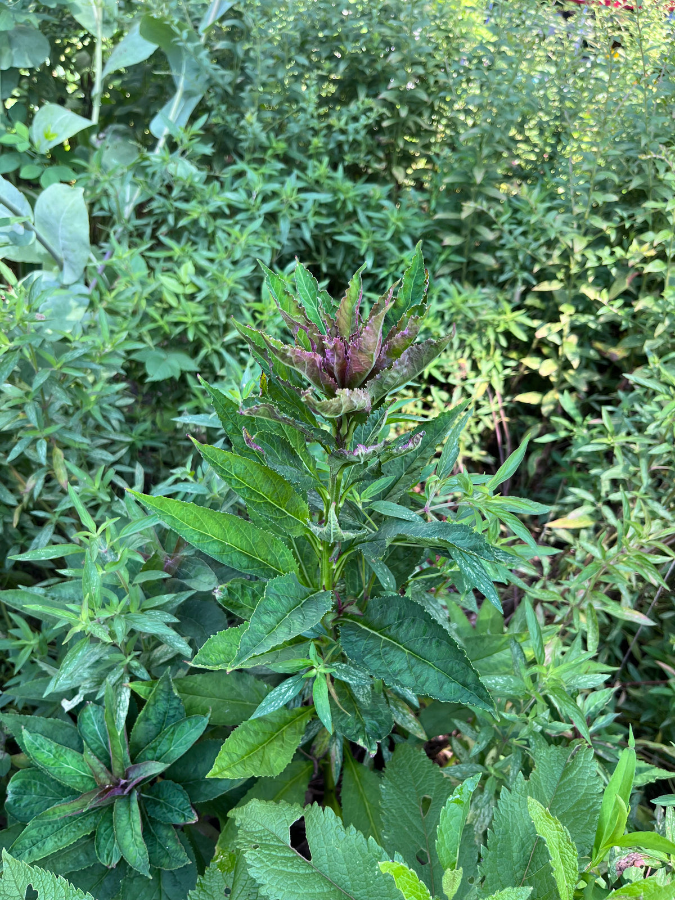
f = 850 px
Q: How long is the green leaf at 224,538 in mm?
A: Around 152 millimeters long.
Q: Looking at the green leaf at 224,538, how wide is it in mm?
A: Around 39 millimeters across.
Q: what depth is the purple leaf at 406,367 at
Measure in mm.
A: Approximately 602 millimeters.
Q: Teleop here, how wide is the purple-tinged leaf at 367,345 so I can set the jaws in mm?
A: Best guess: 21 millimeters.
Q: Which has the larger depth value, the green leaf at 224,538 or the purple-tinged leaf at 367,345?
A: the green leaf
